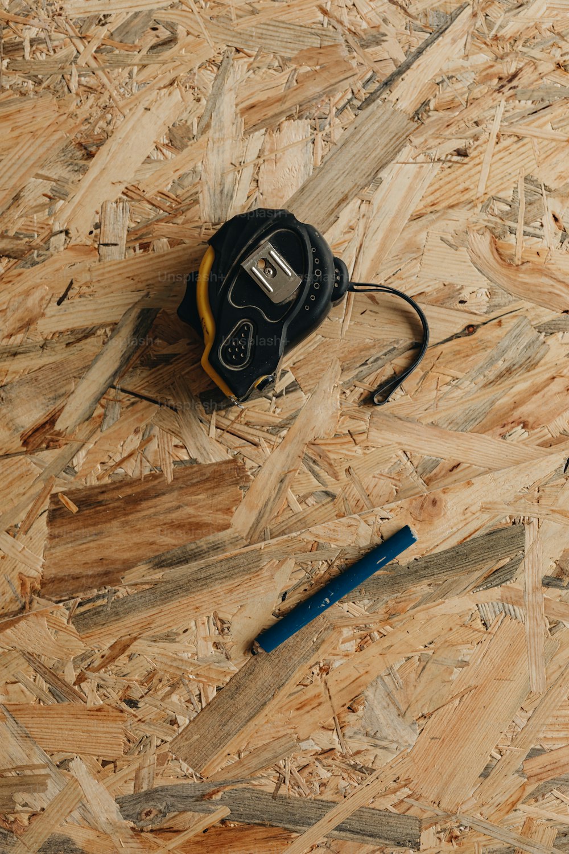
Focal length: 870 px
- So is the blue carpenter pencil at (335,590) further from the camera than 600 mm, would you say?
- No.
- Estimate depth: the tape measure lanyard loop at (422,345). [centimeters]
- 38.0 cm.
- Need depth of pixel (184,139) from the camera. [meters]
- About 0.375 m from the camera.
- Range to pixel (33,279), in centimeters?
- It's about 36.8 cm away.
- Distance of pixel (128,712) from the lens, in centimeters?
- It's 36.8 cm away.
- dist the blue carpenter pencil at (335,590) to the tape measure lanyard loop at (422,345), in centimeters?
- approx 11.2 cm
